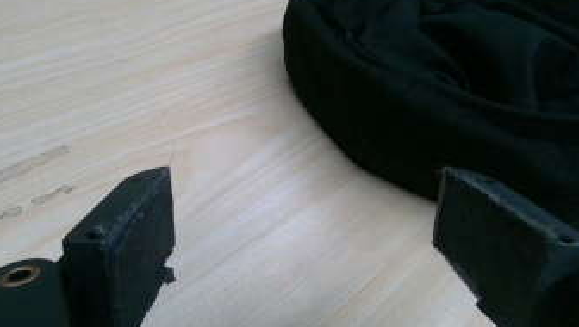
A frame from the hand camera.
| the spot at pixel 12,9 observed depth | 10in |
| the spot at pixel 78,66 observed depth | 9in |
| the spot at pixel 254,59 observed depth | 10in |
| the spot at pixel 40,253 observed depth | 6in |
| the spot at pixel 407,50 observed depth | 9in |
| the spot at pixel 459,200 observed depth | 4in |
